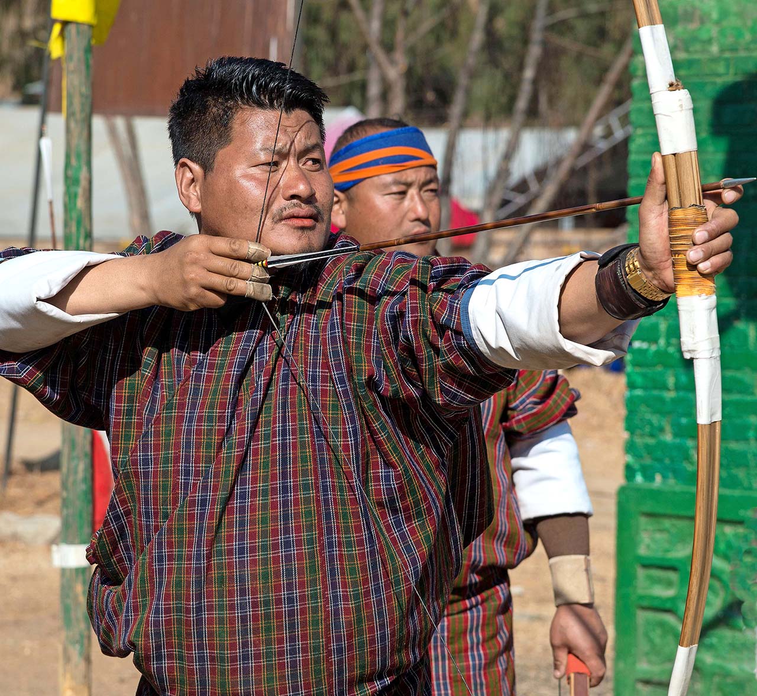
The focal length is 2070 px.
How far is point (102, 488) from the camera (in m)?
7.820
